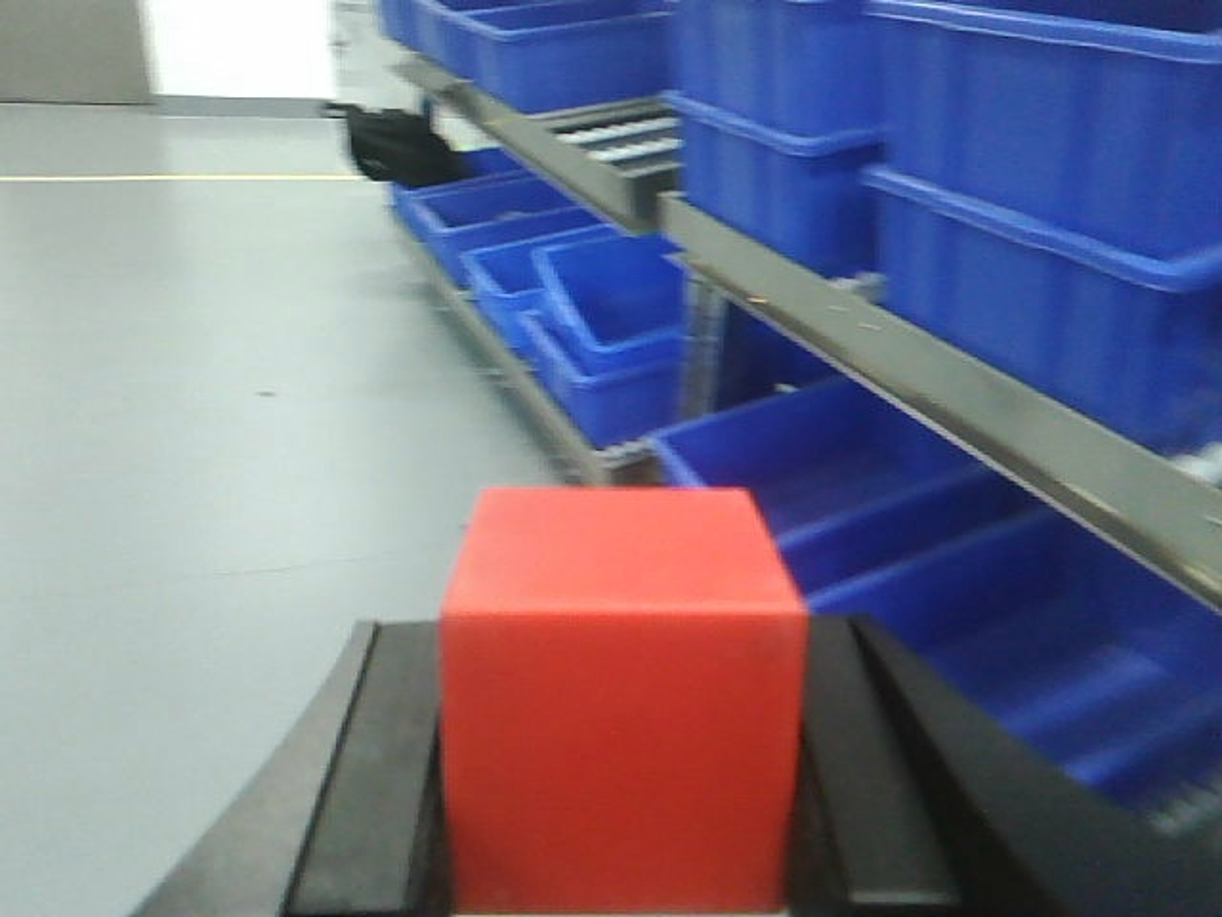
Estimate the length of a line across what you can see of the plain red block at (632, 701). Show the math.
True span ≈ 3.0 cm
Opposite edges: (443, 701), (799, 701)
Apparent span = 799 - 443 = 356 px
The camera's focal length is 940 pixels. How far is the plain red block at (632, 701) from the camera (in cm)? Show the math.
Distance = focal length · true span / apparent span = 940 · 3.0 / 356 = 7.9 cm
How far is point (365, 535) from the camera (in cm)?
213.0
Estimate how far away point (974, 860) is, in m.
0.074
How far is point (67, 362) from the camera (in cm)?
292.0
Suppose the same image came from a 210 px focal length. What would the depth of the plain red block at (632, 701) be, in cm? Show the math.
Distance = focal length · true span / apparent span = 210 · 3.0 / 356 = 1.8 cm
